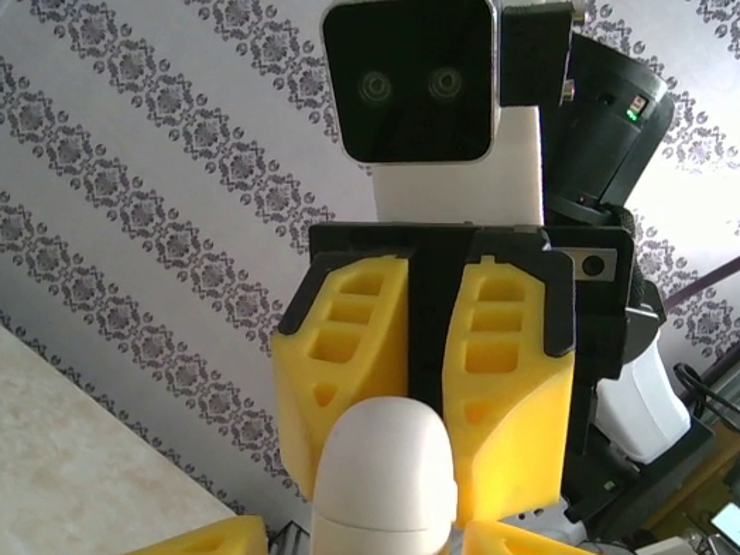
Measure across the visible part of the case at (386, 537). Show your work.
Actual span ≈ 2.2 cm
Edges: (311, 535), (450, 540)
Apparent span = sqrt((450 - 311)^2 + (540 - 535)^2) = 139 px
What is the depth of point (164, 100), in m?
0.687
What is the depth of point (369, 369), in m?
0.114
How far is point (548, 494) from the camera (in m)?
0.118
